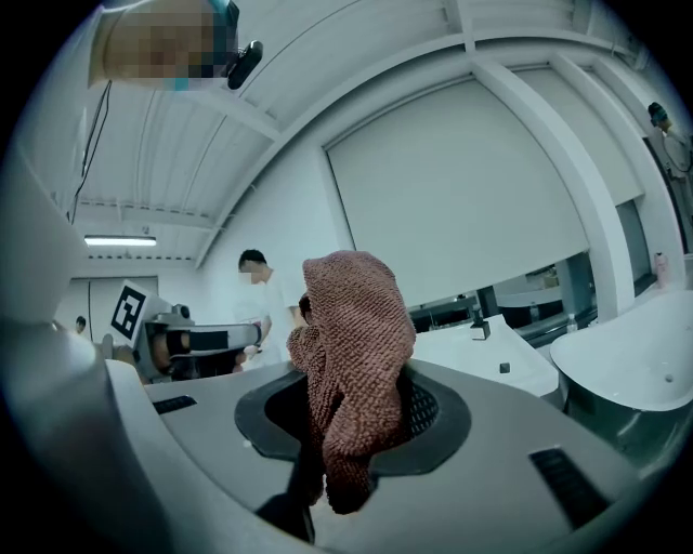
The point at (x=284, y=155) — depth?
The point at (x=284, y=155) sits about 1.41 m away.
Compute the depth of the point at (x=454, y=212) in camera coordinates.
0.83 m.
What's the length of the vector from the point at (x=284, y=155) to the point at (x=332, y=153)?
About 0.57 m.
Distance of the point at (x=248, y=229) relative to the point at (x=287, y=272)?
I'd say 0.97 m.
